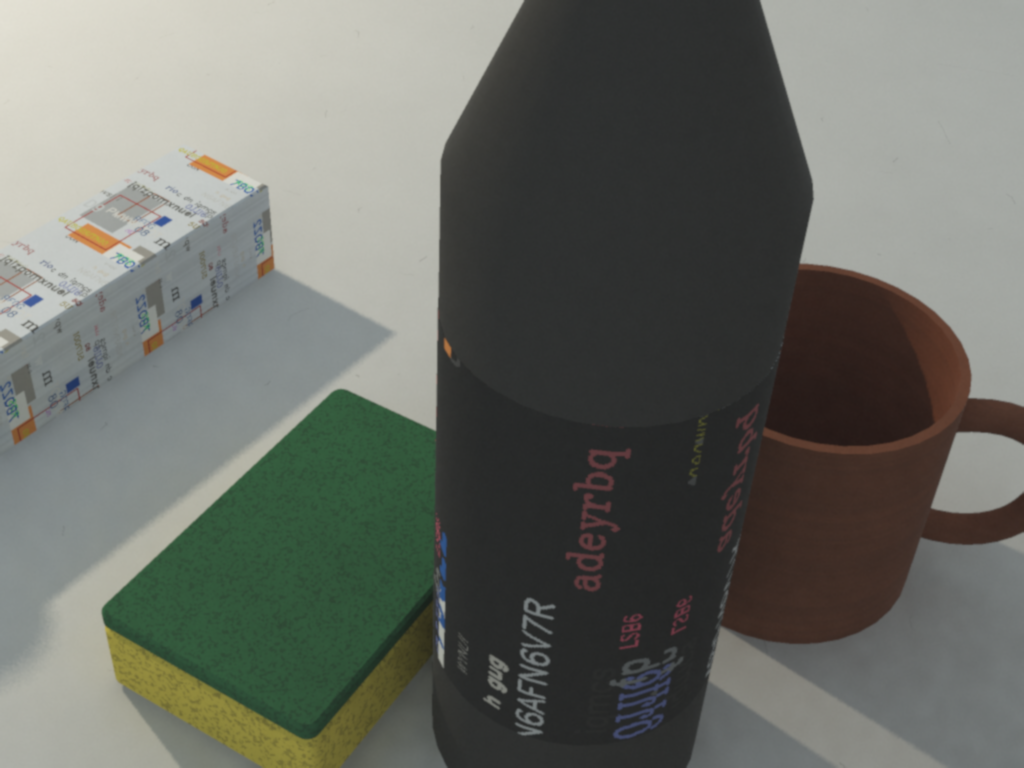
Q1. Give the depth of the sponge at pixel (293, 592) relative to the camera. Answer in mm.
A1. 414 millimetres

Q2. Judging by depth only, is point (745, 336) nearer to the viewer than point (865, 360)? Answer yes or no.
A2. yes

Q3. Guess how far point (899, 444) is from the lens. Answer in mm.
A3. 398 millimetres

Q4. If you stretched a string from point (1014, 503) straight to the sponge at pixel (293, 592), how long would it be, in mm?
A4. 217 millimetres

Q5. How much distance separates the camera from point (1014, 503), in mm?
A5. 449 millimetres

